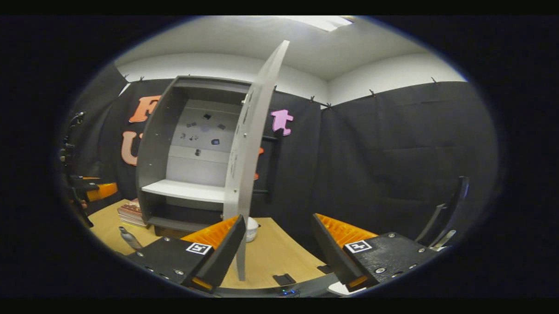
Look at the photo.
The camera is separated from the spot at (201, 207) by 86.0 cm.
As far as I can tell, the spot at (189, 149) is 78.6 cm from the camera.
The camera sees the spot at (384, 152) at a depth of 74.4 cm.
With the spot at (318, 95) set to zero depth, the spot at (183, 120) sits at -114.3 cm.
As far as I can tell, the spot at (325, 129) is 119.9 cm from the camera.
